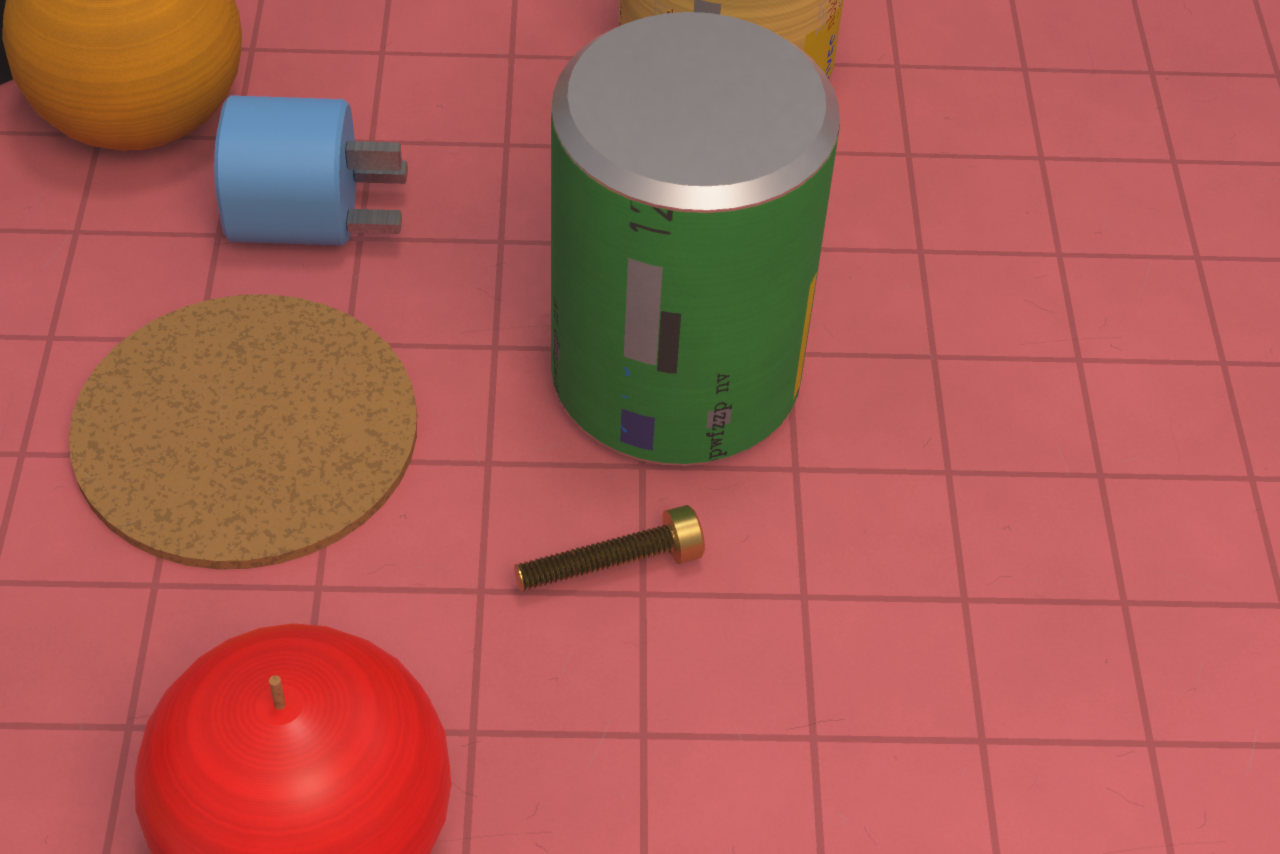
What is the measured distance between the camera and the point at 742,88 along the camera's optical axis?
51.1 centimetres

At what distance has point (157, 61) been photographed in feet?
1.974

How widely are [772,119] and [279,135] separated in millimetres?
166

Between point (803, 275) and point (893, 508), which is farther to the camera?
point (893, 508)

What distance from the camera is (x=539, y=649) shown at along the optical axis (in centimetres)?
53.2

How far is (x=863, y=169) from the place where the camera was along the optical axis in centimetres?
65.3

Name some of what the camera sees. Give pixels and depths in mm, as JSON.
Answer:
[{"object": "can", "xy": [686, 233], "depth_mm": 495}, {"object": "bolt", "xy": [619, 550], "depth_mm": 540}]

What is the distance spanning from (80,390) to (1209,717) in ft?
1.083

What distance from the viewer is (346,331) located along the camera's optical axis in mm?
595

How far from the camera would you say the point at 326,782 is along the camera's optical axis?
0.435m

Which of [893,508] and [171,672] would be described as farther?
[893,508]

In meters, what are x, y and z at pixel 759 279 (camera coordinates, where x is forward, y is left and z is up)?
(0.514, -0.031, 0.038)

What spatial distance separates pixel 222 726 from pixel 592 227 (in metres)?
0.157

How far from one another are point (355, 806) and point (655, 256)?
0.157 m

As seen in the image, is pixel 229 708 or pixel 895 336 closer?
pixel 229 708

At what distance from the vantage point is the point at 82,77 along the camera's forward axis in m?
0.600

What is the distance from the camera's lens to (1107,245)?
635 mm

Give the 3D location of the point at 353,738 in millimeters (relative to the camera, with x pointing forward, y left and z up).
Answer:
(441, 63, -69)
